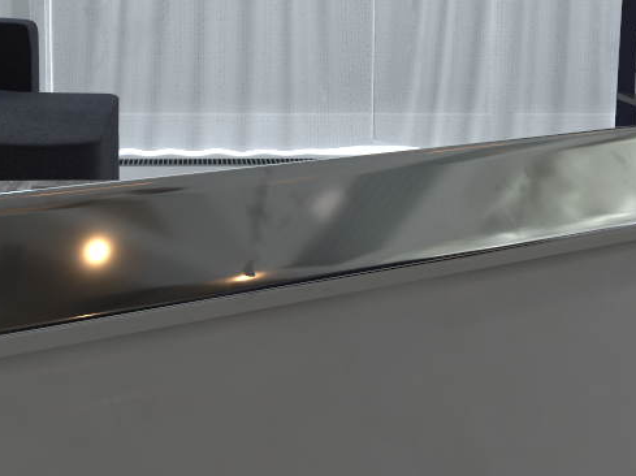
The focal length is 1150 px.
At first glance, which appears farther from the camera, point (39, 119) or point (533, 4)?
point (533, 4)

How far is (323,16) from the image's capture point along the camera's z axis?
392cm

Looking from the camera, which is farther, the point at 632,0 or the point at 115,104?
the point at 632,0

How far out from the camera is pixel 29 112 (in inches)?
112

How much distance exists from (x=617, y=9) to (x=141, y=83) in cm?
173

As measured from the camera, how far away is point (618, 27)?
4.11m

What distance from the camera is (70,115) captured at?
2868mm

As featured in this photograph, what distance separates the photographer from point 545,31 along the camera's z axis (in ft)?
13.3

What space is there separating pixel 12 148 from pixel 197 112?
1.48 meters

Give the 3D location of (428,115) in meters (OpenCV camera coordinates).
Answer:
(0.39, -0.44, 4.07)

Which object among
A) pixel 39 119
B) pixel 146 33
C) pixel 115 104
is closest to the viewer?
pixel 39 119

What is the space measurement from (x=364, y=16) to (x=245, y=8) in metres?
0.42

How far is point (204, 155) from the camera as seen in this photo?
13.1 feet

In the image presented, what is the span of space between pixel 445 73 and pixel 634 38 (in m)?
0.69

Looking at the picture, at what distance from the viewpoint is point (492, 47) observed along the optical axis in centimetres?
407

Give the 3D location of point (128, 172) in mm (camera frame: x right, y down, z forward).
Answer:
(-612, -211, 3694)

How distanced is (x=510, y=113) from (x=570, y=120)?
0.24 m

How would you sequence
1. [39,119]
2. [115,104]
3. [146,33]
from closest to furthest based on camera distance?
[39,119]
[115,104]
[146,33]

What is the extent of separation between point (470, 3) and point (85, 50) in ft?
4.44

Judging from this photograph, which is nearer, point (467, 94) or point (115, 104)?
point (115, 104)

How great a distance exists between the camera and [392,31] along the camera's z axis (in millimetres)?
4008

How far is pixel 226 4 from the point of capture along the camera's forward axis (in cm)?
394

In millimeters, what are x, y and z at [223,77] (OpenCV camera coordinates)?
(-334, -563, 4002)
